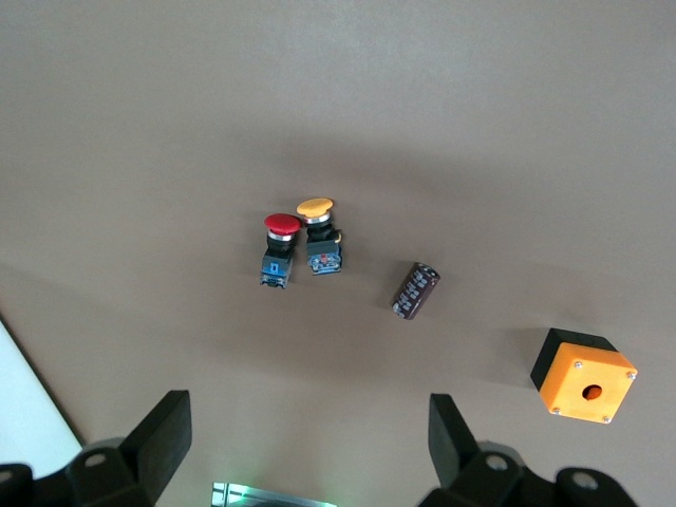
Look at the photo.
the depth at the red-capped button located at 280,248? Use meters. -> 0.44 meters
For alignment with the small dark cylinder located at 417,288, what lateral step should the arm take? Use meters. -> Right by 0.10 meters
Horizontal and vertical move so the jaws point at the red-capped button located at 280,248? Use meters. -> Left by 0.05 meters, up by 0.03 meters
How far left or right of the fingertips is the orange-faced box located at 583,376? Use meters. -> Right by 0.28 meters
Along the line the hand is pointing, how far ahead of the fingertips does the yellow-capped button located at 318,236 lie? Use meters. -> 0.28 meters
